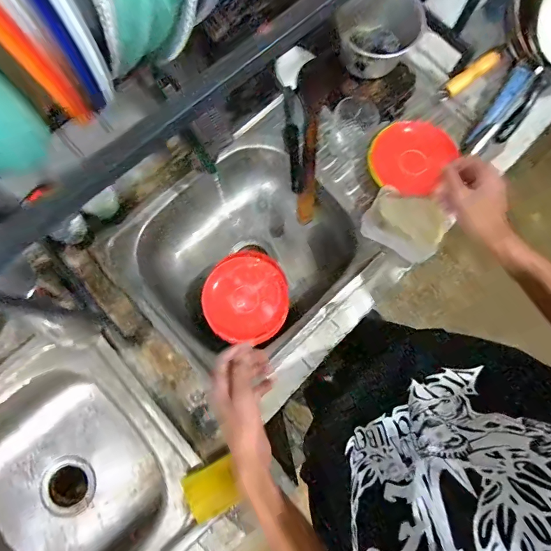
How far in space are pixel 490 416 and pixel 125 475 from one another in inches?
29.33

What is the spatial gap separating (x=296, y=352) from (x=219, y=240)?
304mm

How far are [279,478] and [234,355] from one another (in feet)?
0.997

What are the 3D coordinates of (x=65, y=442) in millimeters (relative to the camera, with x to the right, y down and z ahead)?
(-426, 338, 763)

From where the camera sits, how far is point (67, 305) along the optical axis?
0.583 metres

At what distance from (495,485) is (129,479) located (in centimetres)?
76.3

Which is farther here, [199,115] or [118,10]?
[199,115]

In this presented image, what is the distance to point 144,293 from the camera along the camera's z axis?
27.59 inches

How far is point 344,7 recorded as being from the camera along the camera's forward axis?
73.1cm

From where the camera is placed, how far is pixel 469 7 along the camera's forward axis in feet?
2.201

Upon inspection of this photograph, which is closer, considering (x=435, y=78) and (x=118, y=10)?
(x=118, y=10)

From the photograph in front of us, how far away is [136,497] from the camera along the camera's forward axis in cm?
79.4

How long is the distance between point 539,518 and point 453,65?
80.5 cm

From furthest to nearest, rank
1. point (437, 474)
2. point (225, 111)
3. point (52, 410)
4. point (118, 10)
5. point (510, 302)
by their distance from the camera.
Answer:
point (52, 410) > point (225, 111) > point (510, 302) > point (437, 474) > point (118, 10)

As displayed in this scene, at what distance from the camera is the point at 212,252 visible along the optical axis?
2.692 feet

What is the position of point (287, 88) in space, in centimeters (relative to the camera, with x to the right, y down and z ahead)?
(2.5, -37.6, 76.0)

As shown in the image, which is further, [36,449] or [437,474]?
[36,449]

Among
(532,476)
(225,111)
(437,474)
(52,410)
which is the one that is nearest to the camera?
(532,476)

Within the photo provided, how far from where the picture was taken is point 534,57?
687 mm

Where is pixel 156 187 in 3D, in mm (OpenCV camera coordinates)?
(-236, -174, 748)

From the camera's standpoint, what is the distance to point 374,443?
402 millimetres

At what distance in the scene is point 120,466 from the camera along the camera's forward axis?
2.603ft

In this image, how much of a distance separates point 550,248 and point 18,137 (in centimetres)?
182.6
